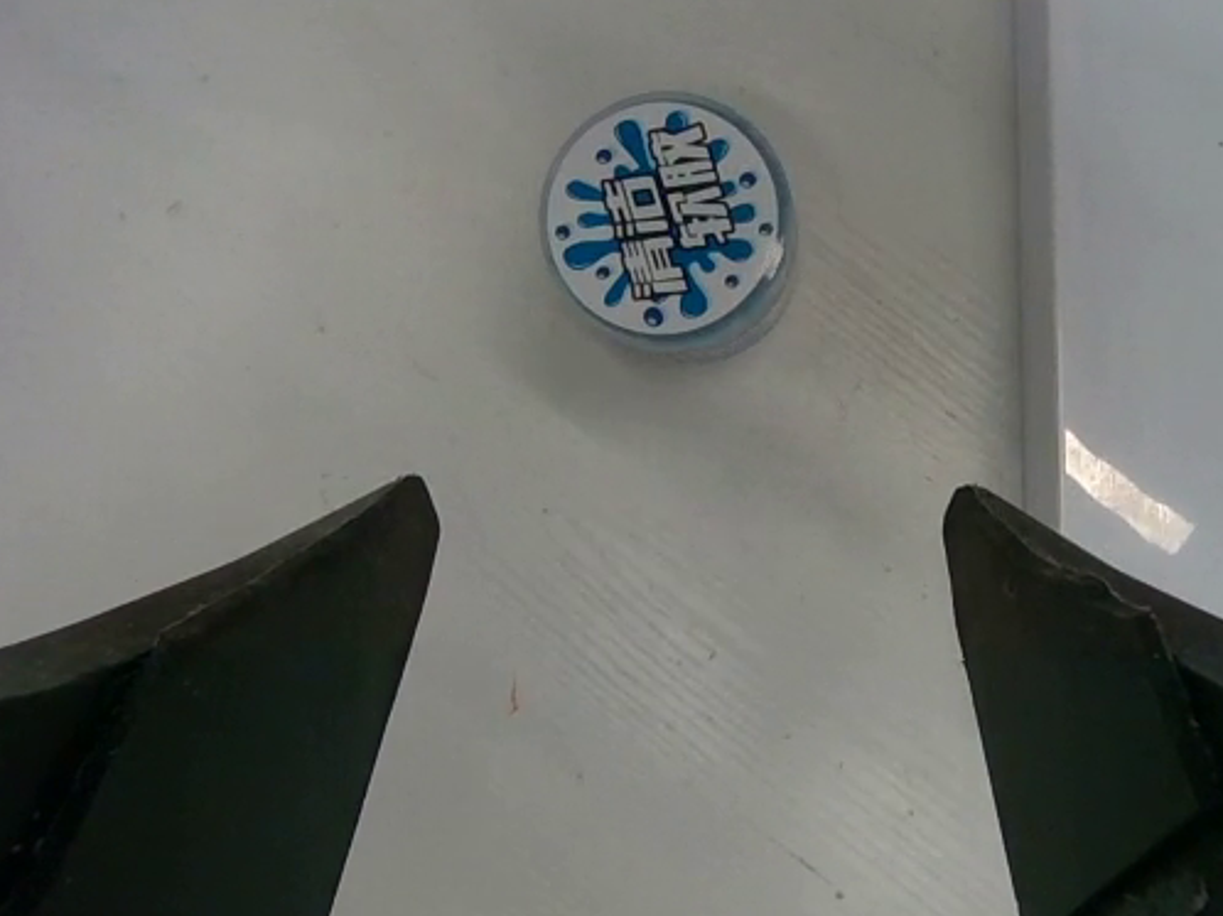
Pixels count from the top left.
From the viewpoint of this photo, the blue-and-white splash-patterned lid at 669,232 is 23.9 cm away.
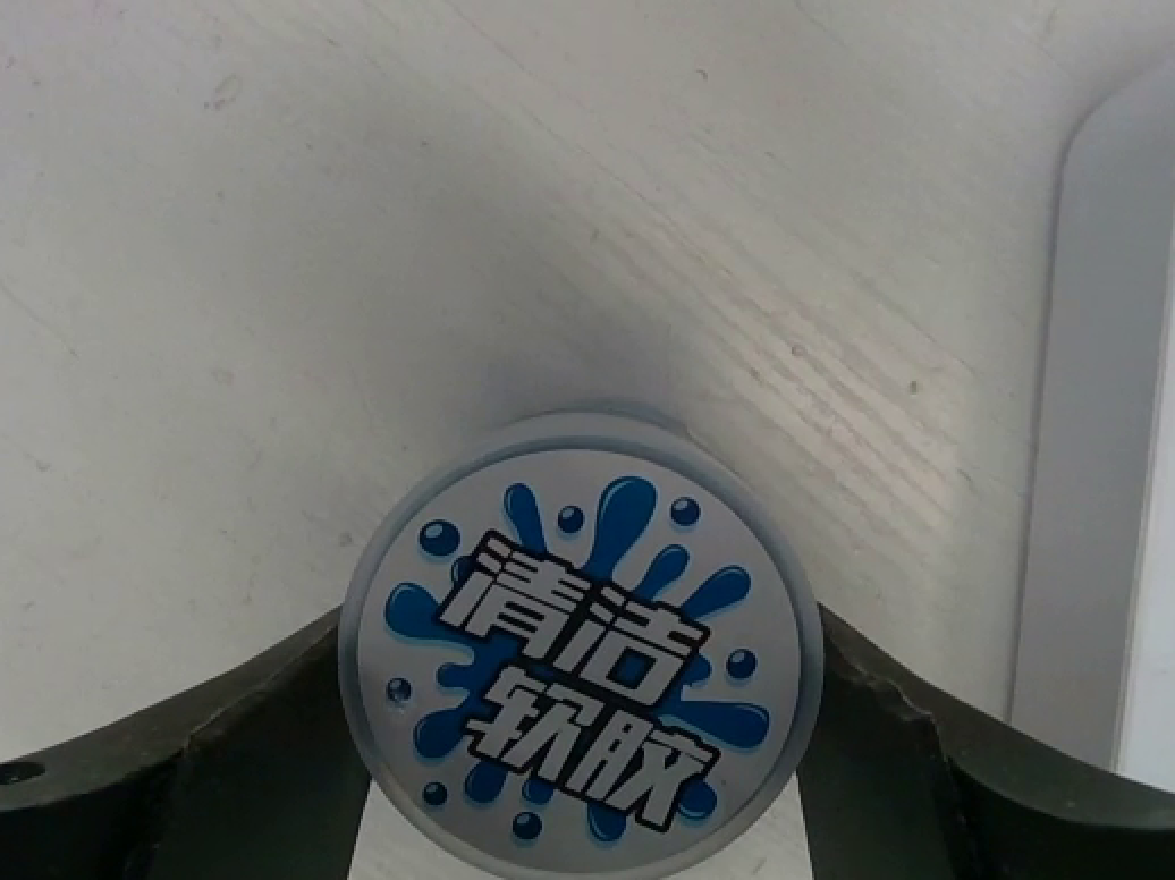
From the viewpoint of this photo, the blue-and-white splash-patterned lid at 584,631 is 11.3 cm away.
